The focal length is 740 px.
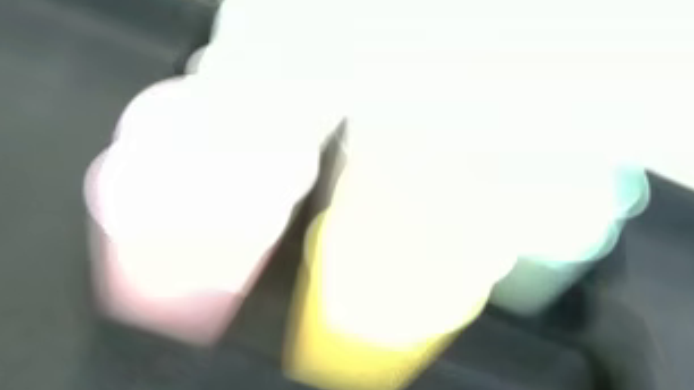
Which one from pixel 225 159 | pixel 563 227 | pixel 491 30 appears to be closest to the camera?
pixel 225 159

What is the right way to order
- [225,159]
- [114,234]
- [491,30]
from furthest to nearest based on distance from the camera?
[491,30], [225,159], [114,234]

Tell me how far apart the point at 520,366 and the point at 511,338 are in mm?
19

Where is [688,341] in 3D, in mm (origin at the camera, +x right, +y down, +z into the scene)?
(238, 102, 506)

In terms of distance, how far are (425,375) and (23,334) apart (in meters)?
0.208

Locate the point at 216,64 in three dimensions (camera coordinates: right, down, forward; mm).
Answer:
(-72, -70, 411)

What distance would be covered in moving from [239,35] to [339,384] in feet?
0.732

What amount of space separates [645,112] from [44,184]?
38.4 cm

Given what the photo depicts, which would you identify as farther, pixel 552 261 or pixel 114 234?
pixel 552 261

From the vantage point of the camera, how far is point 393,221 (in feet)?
1.183

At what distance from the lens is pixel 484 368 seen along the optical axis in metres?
0.418

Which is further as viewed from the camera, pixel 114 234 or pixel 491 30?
pixel 491 30

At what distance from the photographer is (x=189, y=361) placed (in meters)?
0.356

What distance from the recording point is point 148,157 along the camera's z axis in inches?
12.88

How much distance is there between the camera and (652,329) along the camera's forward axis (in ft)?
1.642

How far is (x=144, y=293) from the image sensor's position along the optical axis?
0.300 m

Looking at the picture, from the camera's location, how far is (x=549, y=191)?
426 millimetres

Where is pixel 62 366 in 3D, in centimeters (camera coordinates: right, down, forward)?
(-13.2, 7.9, 33.1)

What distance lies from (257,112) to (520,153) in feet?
0.515

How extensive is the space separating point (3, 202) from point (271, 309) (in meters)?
0.155

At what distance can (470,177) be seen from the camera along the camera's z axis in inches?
16.11

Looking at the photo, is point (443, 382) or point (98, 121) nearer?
point (443, 382)

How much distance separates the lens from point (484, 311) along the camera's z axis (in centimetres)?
45.3
